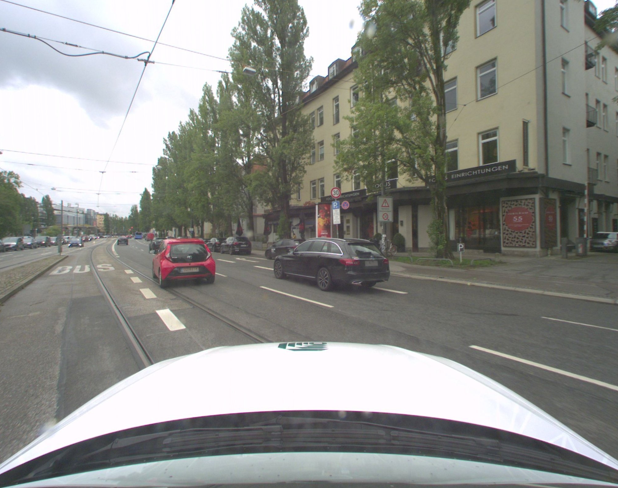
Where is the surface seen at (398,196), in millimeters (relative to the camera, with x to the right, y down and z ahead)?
(6515, -3429, 21995)

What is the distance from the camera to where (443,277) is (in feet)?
36.5

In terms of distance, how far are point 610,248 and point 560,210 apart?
240 inches

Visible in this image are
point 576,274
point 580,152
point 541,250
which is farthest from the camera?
point 580,152

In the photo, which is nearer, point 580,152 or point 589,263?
point 589,263

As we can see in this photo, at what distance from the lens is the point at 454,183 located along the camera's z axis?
21.0m

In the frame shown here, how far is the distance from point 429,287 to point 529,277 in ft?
14.2

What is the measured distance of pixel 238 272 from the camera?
40.6 ft

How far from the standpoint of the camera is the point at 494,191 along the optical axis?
18367 mm

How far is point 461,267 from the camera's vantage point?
13.4m

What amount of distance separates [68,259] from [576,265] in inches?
1125

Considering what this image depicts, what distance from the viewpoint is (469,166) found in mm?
20095

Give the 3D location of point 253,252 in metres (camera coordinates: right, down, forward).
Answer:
(-5.21, 0.79, 27.71)

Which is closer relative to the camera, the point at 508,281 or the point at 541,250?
the point at 508,281

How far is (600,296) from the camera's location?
25.8 ft

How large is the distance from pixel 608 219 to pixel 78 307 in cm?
3708

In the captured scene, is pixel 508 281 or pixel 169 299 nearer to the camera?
pixel 169 299

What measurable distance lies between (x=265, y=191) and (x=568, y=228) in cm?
2413

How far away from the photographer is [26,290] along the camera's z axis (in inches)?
329

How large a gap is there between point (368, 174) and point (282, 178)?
14243mm

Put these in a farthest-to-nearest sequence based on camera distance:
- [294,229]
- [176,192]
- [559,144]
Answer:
[176,192], [294,229], [559,144]

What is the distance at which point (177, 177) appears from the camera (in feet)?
236

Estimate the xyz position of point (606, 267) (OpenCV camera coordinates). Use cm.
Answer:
(1242, 93, 1305)
